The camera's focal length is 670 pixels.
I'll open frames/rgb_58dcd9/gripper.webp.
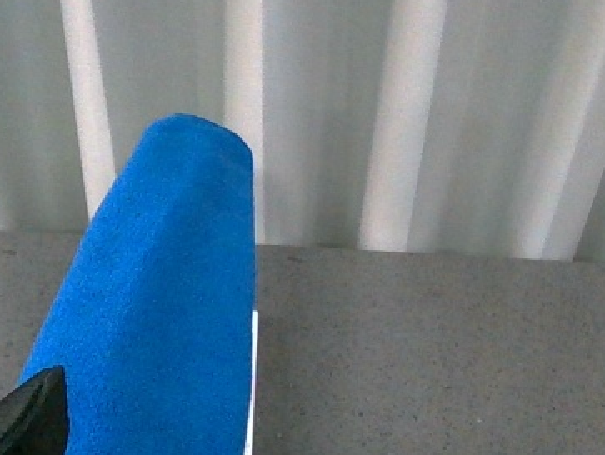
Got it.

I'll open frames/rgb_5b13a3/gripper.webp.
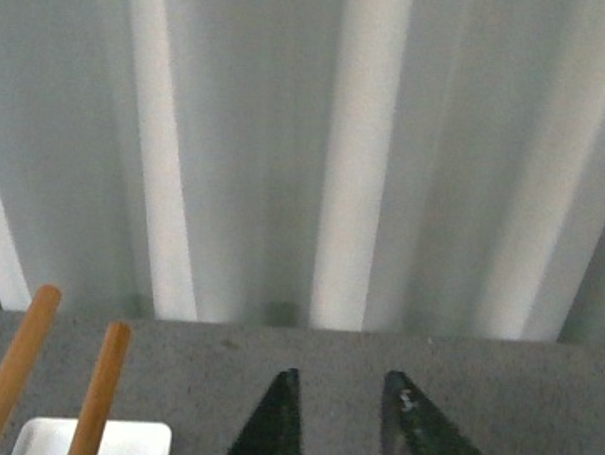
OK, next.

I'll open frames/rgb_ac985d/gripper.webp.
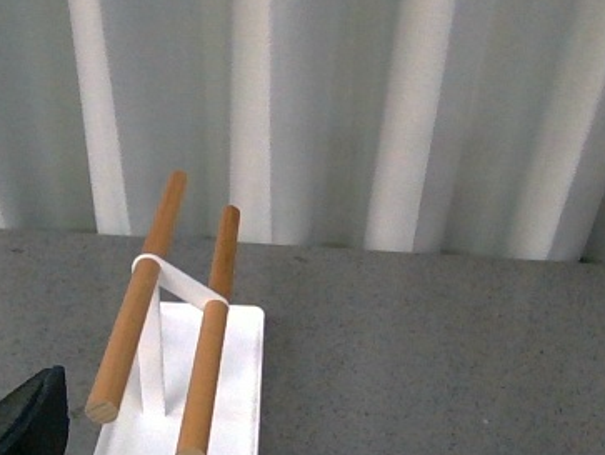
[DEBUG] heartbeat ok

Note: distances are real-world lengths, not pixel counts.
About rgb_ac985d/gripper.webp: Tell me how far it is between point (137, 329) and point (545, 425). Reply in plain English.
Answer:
Approximately 321 millimeters.
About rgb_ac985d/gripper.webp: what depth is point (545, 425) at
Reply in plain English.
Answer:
Roughly 495 millimeters from the viewpoint.
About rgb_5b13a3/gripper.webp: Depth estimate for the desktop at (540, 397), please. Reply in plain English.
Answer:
Approximately 562 millimeters.
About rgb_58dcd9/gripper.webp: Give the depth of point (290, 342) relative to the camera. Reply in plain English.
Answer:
562 millimeters, roughly.
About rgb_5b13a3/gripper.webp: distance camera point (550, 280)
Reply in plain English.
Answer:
About 571 millimeters.
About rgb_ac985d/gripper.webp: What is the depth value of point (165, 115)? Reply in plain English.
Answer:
Roughly 653 millimeters.
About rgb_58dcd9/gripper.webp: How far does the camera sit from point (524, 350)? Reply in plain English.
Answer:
572 millimeters.
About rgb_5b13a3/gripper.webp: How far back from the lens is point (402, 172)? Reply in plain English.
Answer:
514 millimeters.
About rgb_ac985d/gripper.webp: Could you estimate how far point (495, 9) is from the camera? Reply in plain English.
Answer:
Estimated at 595 millimeters.
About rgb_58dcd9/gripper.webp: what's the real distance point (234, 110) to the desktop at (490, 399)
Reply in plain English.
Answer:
About 344 millimeters, straight-line.
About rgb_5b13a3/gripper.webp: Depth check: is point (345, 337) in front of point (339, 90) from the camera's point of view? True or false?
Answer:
False.
